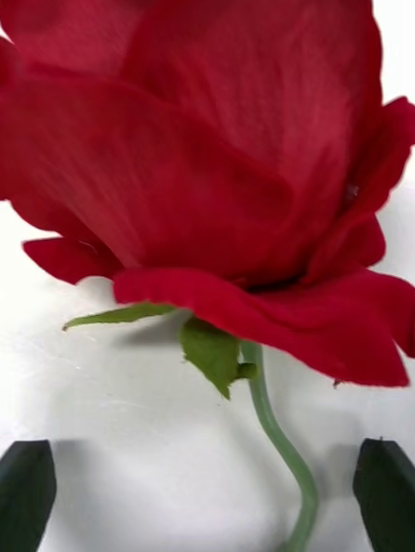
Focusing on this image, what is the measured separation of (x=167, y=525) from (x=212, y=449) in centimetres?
2.6

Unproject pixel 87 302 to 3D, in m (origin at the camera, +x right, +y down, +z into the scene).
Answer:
(-0.037, 0.008, 0.113)

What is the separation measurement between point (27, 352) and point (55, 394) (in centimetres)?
1.6

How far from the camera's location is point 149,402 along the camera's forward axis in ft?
0.364

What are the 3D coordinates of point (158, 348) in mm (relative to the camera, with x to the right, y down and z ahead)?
(-15, 22, 112)

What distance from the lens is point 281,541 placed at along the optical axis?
108 millimetres

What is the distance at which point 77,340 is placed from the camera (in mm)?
113

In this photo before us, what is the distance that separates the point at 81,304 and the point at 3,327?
2.6cm

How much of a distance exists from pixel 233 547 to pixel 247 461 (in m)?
0.026

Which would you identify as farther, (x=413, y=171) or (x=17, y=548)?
(x=413, y=171)

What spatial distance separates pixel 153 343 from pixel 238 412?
0.109 feet

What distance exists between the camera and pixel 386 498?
0.301ft

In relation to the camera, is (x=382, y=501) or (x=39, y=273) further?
(x=39, y=273)

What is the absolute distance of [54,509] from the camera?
110 millimetres

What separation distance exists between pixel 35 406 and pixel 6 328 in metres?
0.026

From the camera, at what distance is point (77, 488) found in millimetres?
110

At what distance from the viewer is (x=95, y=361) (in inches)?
4.42

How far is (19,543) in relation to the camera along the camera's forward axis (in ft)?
0.280

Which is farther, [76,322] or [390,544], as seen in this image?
[76,322]

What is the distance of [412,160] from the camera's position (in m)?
0.113

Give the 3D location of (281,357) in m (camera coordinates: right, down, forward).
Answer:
(0.022, 0.025, 0.111)
